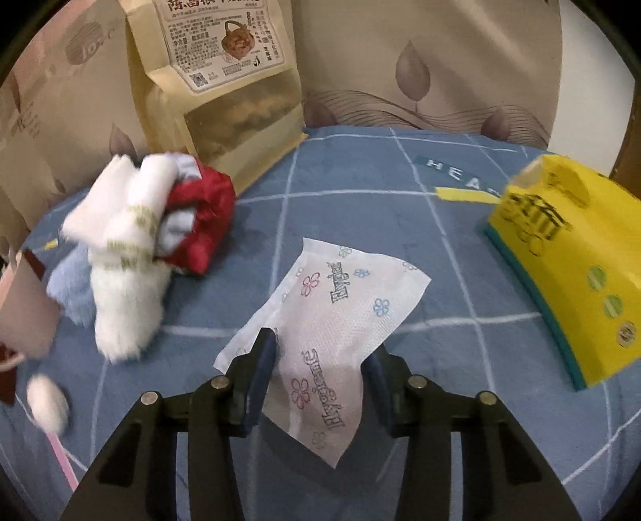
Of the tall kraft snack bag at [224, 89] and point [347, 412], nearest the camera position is point [347, 412].
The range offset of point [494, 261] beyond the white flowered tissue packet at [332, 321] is 4.2 centimeters.
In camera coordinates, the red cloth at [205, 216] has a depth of 13.5 centimeters.
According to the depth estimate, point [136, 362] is 12.0 centimeters from the camera.
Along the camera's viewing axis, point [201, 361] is 12.2 centimeters out.
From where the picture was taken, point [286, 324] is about 12.3 centimeters away.
